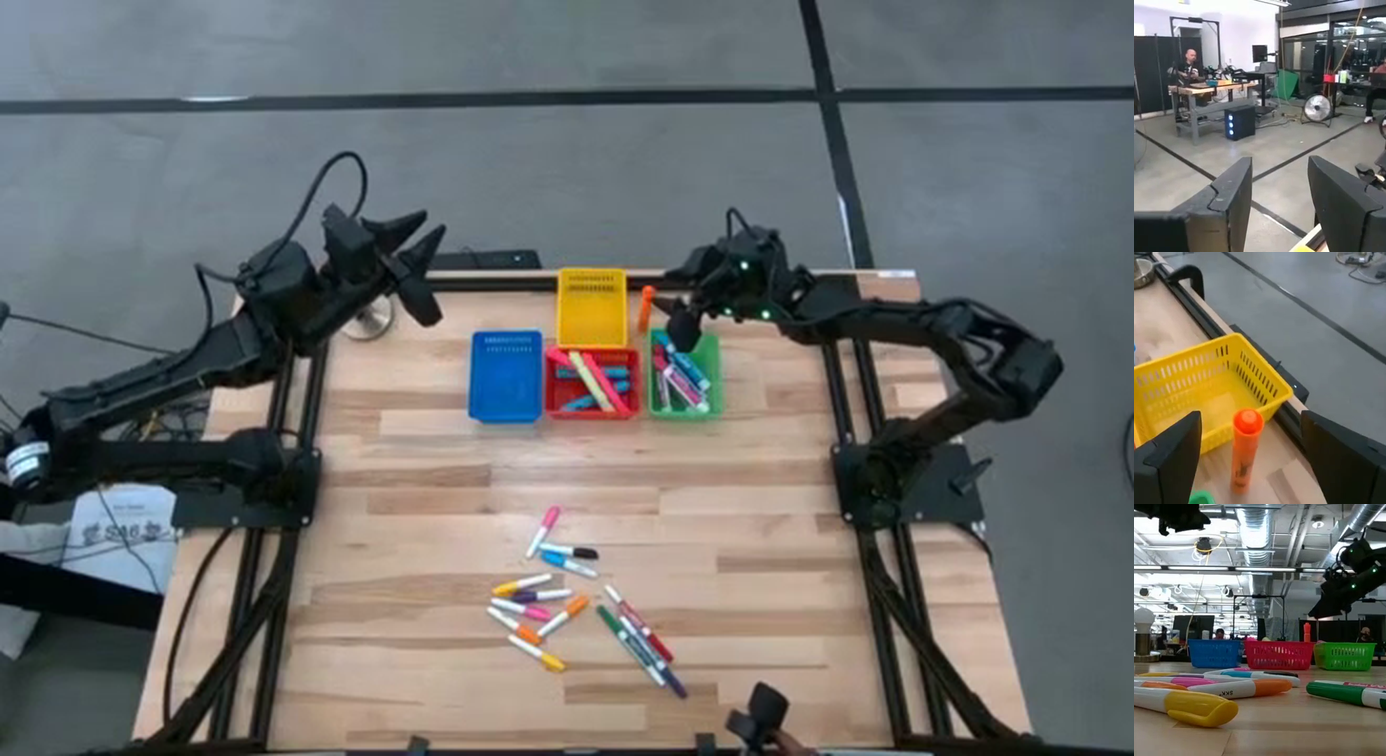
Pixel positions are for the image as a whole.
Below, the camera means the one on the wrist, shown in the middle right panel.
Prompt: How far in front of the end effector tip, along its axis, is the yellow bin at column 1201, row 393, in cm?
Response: Approximately 16.9 centimetres.

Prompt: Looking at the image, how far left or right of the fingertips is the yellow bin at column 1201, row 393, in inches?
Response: Looks like 1.8 inches left.

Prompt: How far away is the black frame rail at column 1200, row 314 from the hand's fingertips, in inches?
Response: 12.4 inches.

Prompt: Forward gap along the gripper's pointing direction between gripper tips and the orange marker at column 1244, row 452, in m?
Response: Roughly 0.026 metres ahead of the tips.

